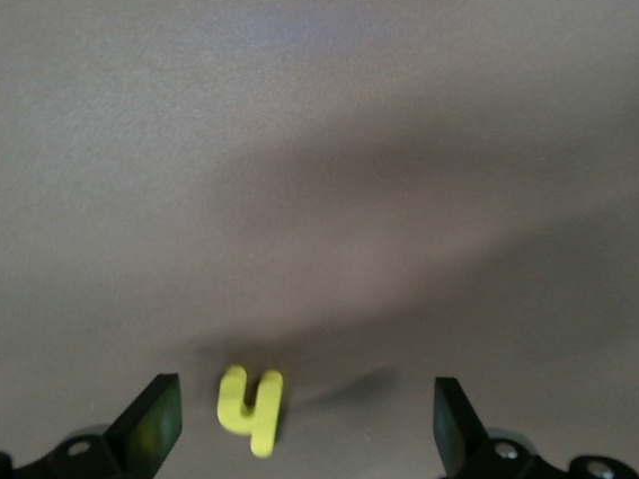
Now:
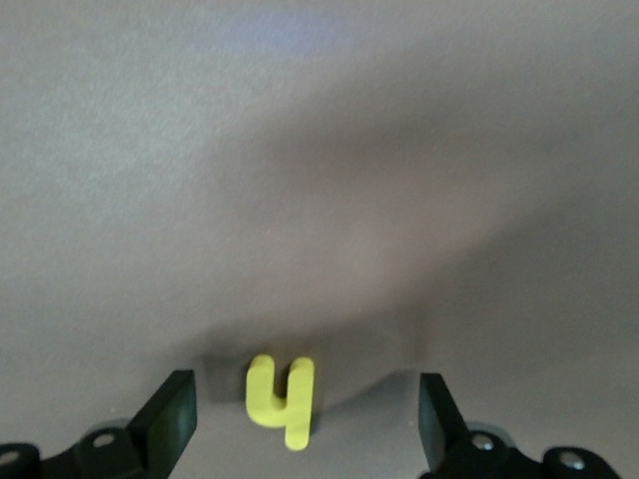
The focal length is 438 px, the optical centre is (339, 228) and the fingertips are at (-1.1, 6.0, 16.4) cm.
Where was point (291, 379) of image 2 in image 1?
[260, 389]
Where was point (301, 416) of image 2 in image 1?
[267, 424]
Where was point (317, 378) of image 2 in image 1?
[285, 388]
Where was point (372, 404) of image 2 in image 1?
[336, 412]
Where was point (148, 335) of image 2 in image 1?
[133, 340]
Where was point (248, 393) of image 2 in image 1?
[220, 402]
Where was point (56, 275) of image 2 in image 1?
[52, 279]
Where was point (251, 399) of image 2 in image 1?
[223, 407]
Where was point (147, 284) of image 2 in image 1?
[137, 292]
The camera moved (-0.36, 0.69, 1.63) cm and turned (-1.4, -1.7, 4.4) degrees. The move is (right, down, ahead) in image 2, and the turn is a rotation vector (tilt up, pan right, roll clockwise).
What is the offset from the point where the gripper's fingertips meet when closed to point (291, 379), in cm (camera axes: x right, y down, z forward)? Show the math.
In image 1: (260, 389)
Lens distortion: small
Without the rotation = (260, 389) rotated by (1.4, 1.7, -4.4) degrees = (286, 381)
Disparity in x = 286 - 291 = -5 px, too small to triangulate
Depth: about 15.1 cm
Right of the camera = (x - centre x) * depth / focal length = (291 - 339) * 15.1 / 438 = -1.7 cm
Down from the camera = (y - centre y) * depth / focal length = (379 - 228) * 15.1 / 438 = 5.2 cm
From the fingertips = (right, down, depth) - fingertips = (-1.7, 5.2, 15.1) - (-1.1, 6.0, 16.4) = (-0.6, -0.8, -1.3) cm
Between the fingers? yes
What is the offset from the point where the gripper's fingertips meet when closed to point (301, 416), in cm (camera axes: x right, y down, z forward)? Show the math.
In image 1: (267, 424)
Lens distortion: small
Without the rotation = (267, 424) rotated by (1.4, 1.7, -4.4) degrees = (296, 415)
Disparity in x = 296 - 301 = -5 px, too small to triangulate
Depth: about 15.4 cm
Right of the camera = (x - centre x) * depth / focal length = (301 - 339) * 15.4 / 438 = -1.3 cm
Down from the camera = (y - centre y) * depth / focal length = (416 - 228) * 15.4 / 438 = 6.6 cm
From the fingertips = (right, down, depth) - fingertips = (-1.3, 6.6, 15.4) - (-1.1, 6.0, 16.4) = (-0.2, 0.6, -1.0) cm
Between the fingers? yes
